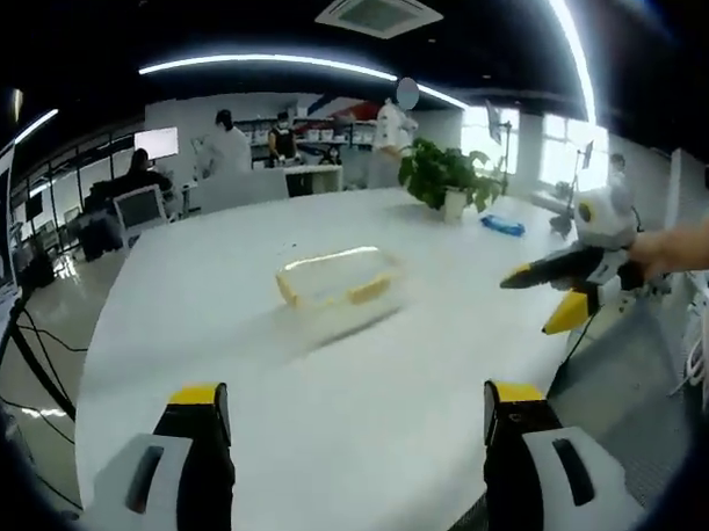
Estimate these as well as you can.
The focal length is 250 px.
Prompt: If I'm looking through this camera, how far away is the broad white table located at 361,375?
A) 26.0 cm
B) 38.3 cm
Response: A

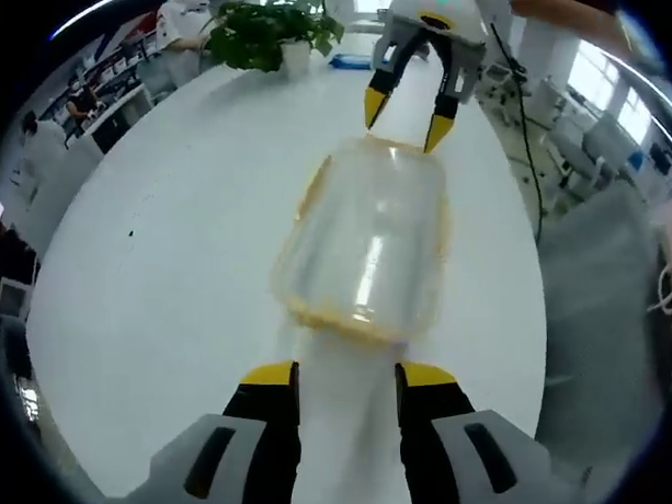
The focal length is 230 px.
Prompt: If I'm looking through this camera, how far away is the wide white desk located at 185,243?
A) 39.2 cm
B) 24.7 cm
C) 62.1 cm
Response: B

